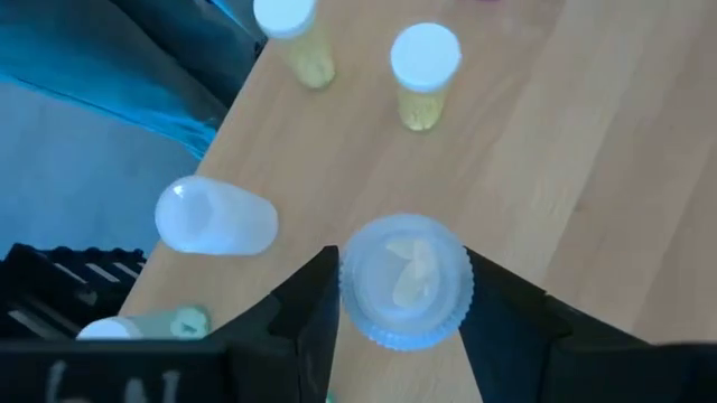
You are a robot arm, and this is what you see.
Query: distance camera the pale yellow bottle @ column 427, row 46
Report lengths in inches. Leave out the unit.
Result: 5.5
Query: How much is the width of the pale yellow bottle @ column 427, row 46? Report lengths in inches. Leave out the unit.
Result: 0.9
